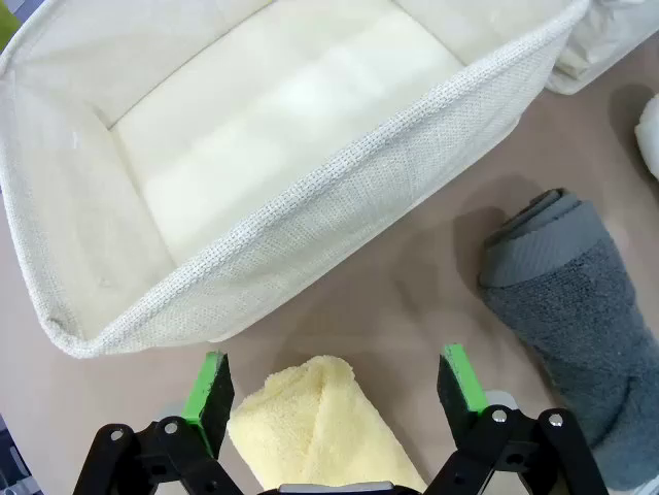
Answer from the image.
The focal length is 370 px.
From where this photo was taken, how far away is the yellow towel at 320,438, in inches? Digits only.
6.5
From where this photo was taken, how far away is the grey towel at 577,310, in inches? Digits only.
6.2
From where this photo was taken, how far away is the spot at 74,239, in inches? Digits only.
6.6
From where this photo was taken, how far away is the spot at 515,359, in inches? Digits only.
8.7
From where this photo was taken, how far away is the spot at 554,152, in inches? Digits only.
9.2
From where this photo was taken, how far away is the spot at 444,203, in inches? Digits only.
9.5
